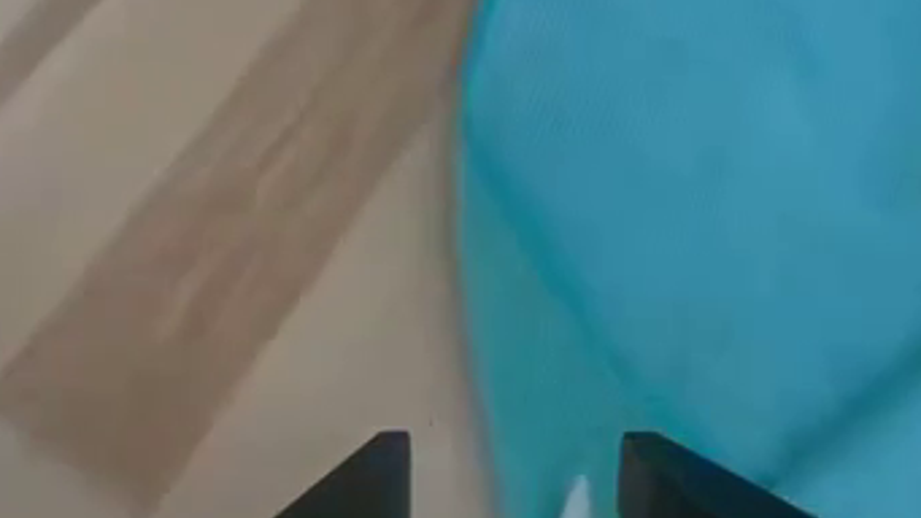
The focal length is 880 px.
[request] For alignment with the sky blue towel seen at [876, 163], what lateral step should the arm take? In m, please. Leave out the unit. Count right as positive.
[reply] +0.111
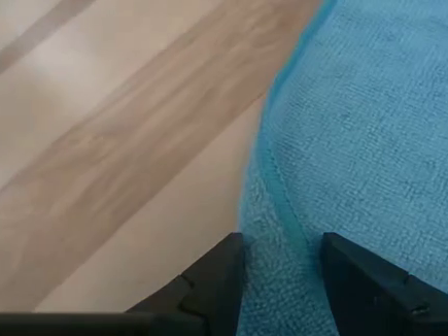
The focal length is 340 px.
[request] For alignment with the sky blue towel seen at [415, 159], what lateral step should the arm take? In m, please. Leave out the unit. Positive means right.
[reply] +0.048
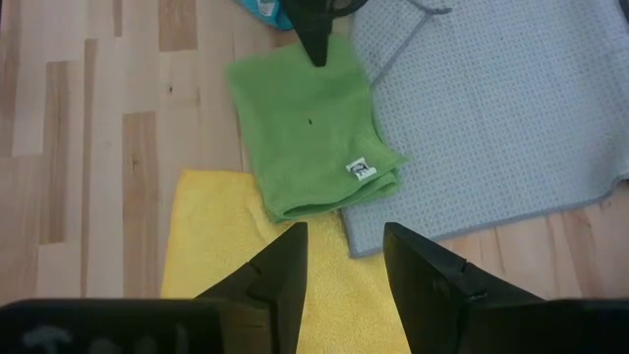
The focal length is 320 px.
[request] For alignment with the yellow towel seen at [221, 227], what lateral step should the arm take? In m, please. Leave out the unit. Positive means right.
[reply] -0.111
